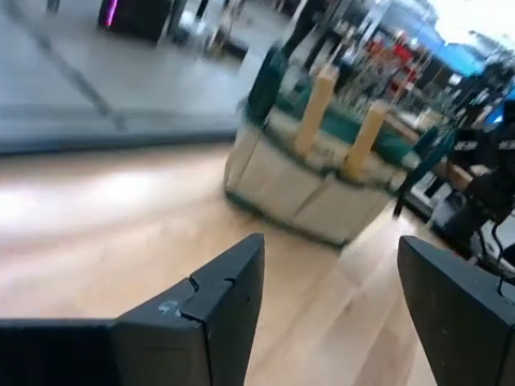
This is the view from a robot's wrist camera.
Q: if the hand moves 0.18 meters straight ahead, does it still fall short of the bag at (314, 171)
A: Yes.
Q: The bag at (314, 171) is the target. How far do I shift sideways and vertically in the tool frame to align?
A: 0.004 meters right / 0.044 meters down.
